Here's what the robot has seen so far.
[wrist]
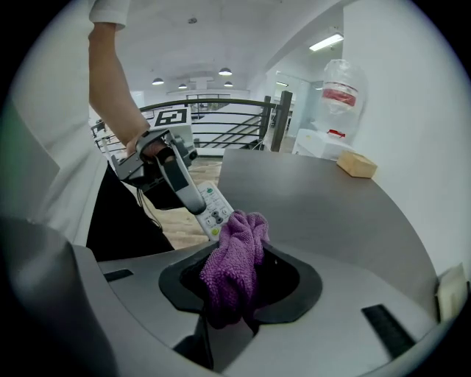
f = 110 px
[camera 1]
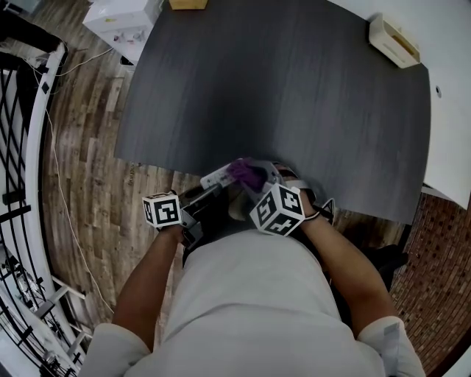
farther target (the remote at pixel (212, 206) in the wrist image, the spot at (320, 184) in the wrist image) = The spot at (320, 184) in the wrist image
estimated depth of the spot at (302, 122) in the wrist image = 324 cm
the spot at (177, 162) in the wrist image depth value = 13 cm
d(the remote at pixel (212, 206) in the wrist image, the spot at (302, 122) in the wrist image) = 441 cm
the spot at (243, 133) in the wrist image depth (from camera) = 250 cm
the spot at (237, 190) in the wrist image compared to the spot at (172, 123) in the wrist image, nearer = The spot at (172, 123) in the wrist image
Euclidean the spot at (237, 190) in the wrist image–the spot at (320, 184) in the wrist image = 26 cm
